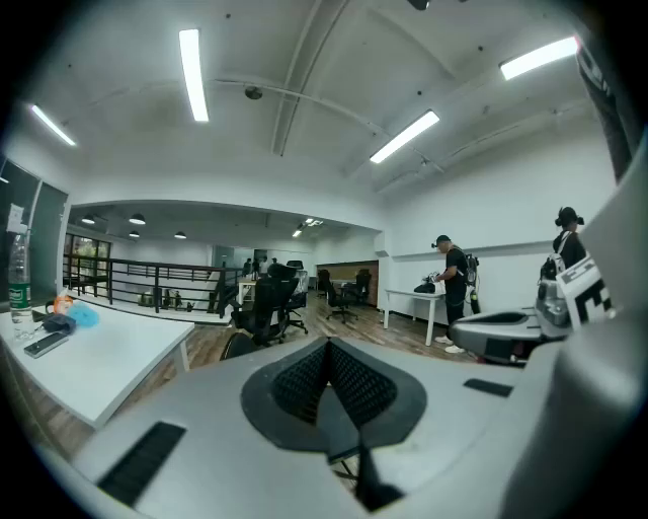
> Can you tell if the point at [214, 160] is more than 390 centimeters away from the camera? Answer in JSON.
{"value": false}
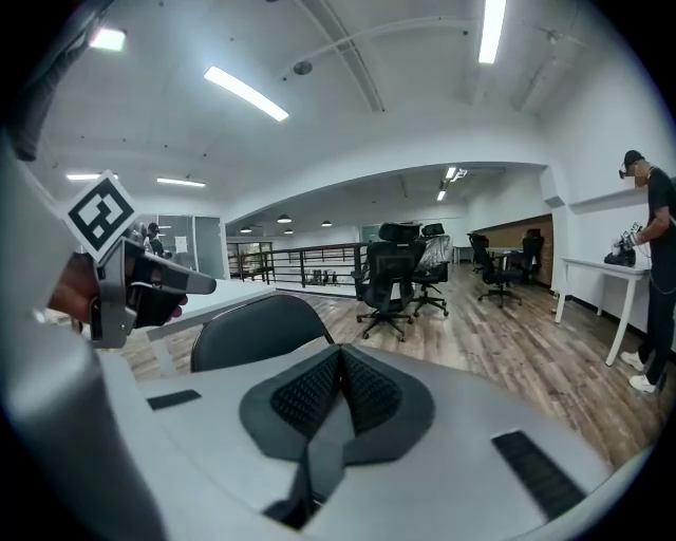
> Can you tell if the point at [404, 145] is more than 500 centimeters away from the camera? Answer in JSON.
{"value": false}
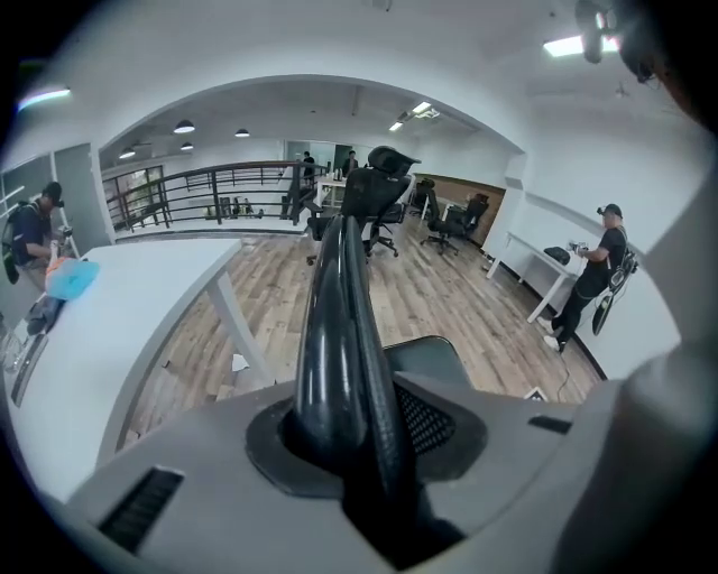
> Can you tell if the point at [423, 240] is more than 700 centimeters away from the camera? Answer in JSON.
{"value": false}
